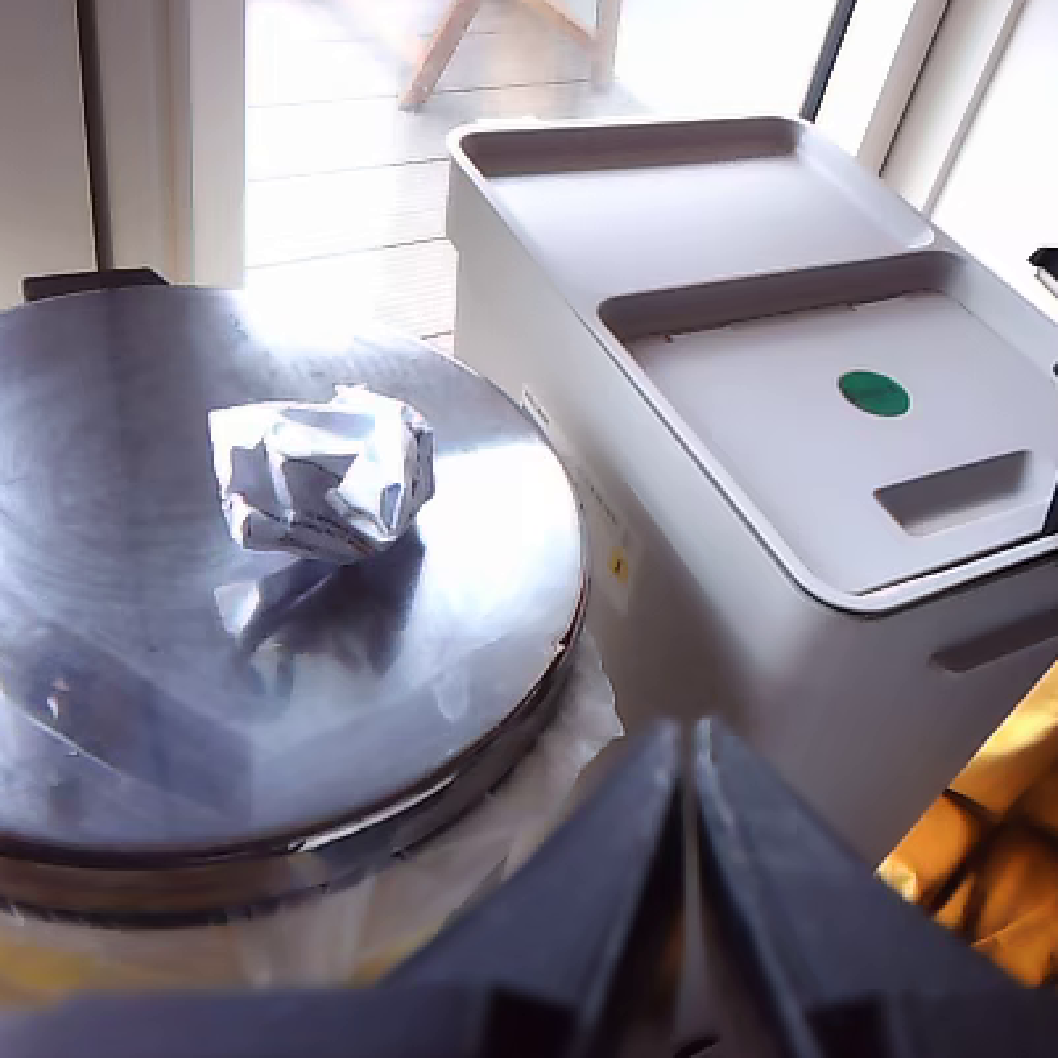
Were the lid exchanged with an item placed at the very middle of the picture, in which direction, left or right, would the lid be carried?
left

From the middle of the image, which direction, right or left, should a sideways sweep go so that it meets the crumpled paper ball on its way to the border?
left

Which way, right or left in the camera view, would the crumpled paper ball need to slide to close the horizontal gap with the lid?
right

